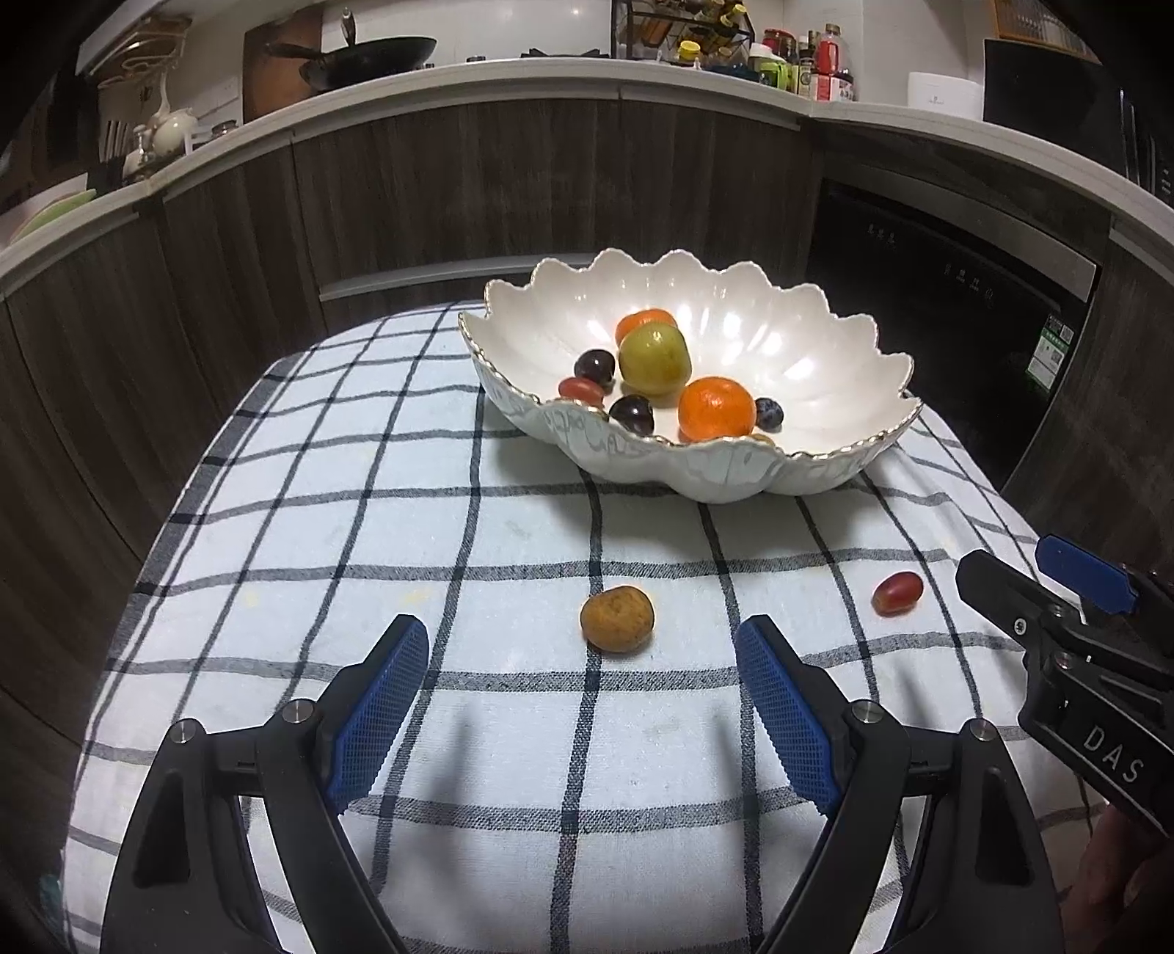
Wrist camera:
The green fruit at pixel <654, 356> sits 26 centimetres from the camera.
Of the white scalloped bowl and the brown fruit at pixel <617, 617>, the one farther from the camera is the white scalloped bowl.
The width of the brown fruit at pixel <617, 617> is 3 centimetres.
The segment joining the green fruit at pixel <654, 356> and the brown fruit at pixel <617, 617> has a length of 17 centimetres.
